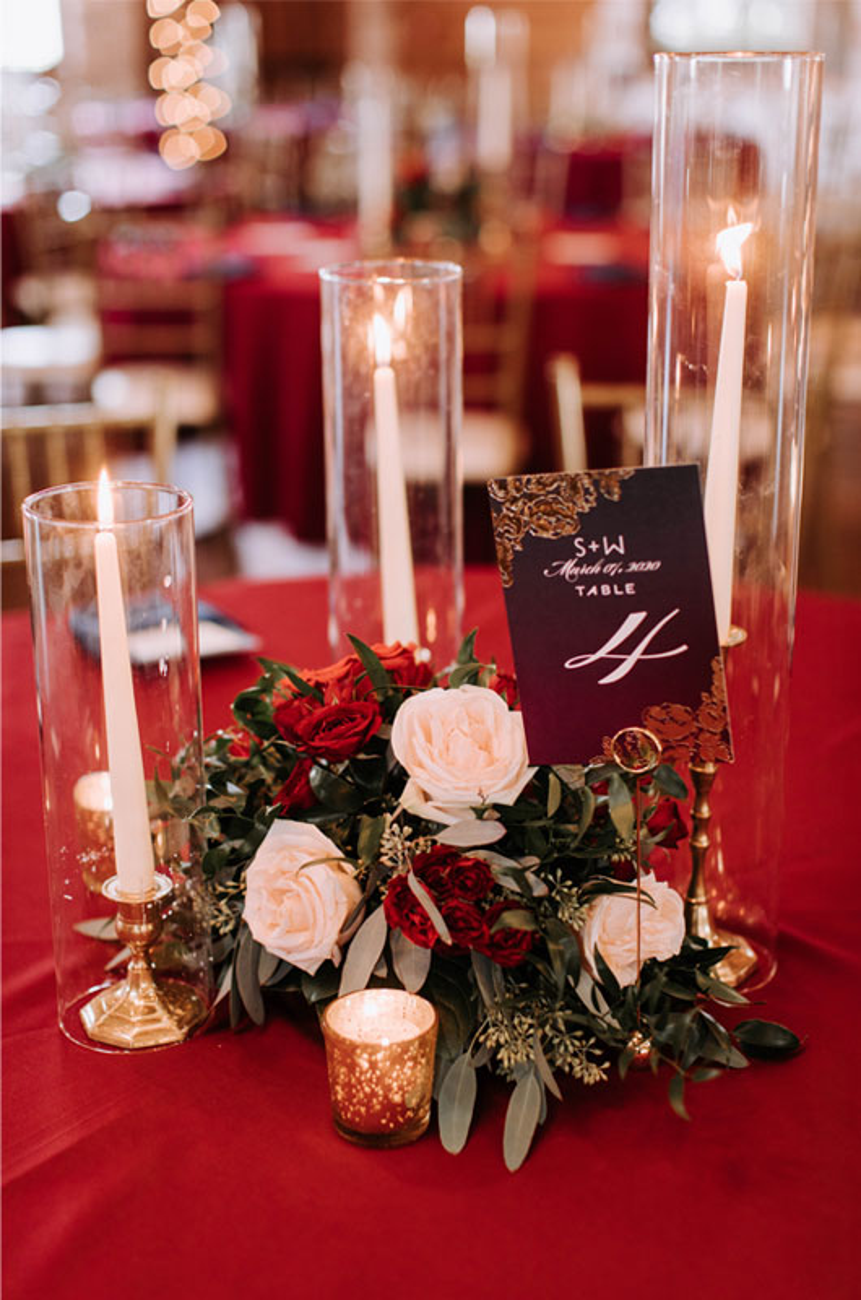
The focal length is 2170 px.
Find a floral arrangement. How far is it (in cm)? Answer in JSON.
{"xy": [460, 881], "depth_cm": 108.1}
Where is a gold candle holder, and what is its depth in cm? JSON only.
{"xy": [700, 849], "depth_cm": 120.0}
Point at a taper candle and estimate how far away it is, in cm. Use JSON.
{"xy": [121, 717], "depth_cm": 110.6}
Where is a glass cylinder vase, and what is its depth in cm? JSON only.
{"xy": [736, 405], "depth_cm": 115.5}
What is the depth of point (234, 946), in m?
1.164
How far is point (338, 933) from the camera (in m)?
1.103
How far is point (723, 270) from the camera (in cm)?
116.0
